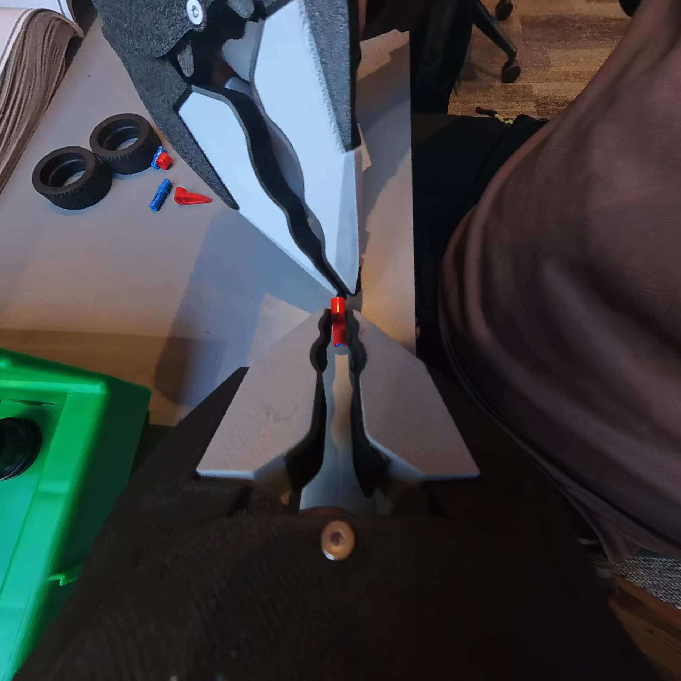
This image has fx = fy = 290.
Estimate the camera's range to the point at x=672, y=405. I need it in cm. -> Around 12.1 cm
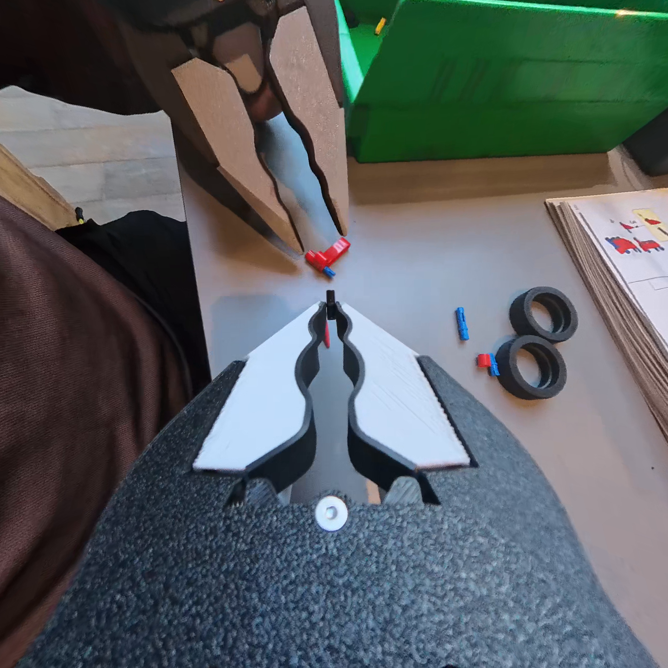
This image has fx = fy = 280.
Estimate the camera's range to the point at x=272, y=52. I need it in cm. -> Around 13.2 cm
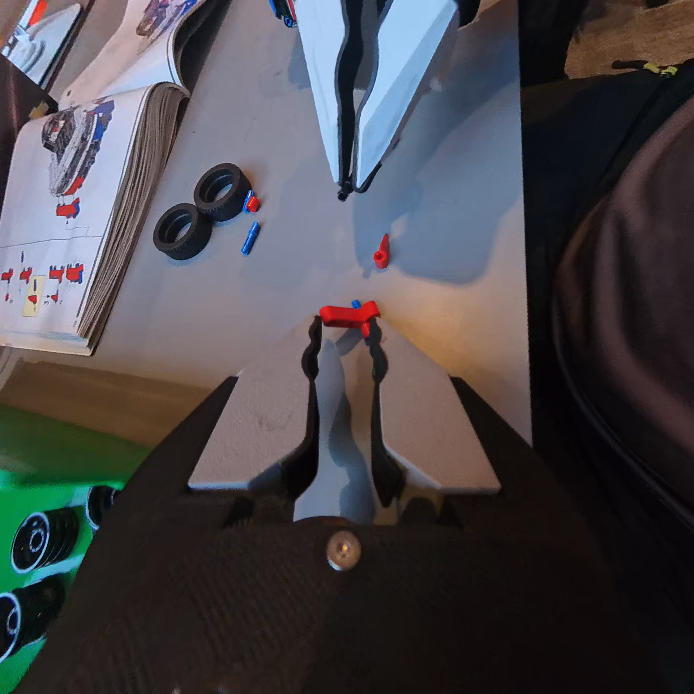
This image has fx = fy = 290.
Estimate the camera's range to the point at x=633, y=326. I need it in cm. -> Around 15.7 cm
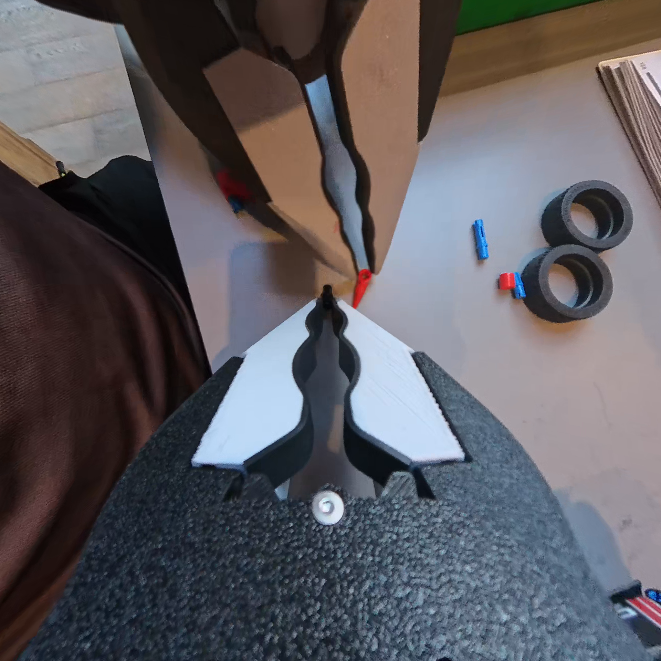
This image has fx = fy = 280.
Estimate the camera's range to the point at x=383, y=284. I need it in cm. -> Around 16.1 cm
